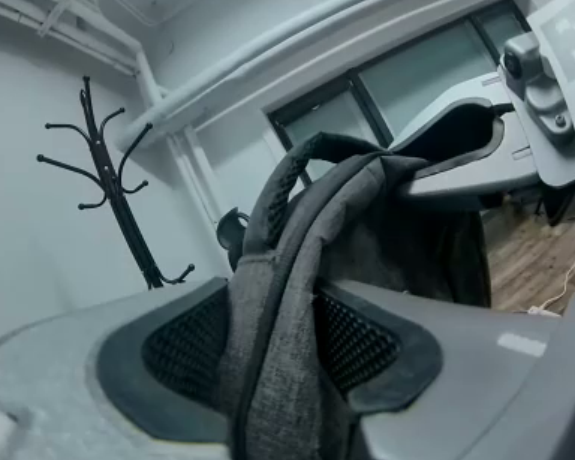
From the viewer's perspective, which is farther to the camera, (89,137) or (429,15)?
(429,15)

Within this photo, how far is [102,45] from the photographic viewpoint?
1018 millimetres

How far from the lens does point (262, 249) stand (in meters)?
0.105

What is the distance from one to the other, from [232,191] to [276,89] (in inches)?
40.64

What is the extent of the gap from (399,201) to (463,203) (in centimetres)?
4.4

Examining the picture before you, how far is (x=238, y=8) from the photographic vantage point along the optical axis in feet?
4.559

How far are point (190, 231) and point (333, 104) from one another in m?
1.928

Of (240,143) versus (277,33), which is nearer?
(277,33)

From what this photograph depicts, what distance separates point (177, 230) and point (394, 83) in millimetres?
2594

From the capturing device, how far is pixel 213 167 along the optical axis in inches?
79.05

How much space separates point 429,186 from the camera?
13.0cm

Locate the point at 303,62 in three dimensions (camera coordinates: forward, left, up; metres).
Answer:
(1.648, -0.173, 1.479)

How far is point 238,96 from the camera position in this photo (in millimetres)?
1789

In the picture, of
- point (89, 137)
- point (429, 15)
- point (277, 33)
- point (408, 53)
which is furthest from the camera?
point (408, 53)

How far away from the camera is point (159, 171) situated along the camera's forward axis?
6.407 ft

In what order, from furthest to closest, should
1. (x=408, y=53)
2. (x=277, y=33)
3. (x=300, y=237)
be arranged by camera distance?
(x=408, y=53)
(x=277, y=33)
(x=300, y=237)

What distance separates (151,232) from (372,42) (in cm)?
253.6

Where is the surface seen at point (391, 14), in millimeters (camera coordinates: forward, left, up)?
(1418, -1070, 1942)

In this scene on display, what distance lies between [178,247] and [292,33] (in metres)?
1.938

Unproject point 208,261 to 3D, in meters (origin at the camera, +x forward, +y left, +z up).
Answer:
(2.183, 0.761, -0.329)

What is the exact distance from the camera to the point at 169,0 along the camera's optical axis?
4.419 ft

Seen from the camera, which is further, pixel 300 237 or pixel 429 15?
pixel 429 15

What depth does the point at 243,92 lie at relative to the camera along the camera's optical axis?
1773 millimetres
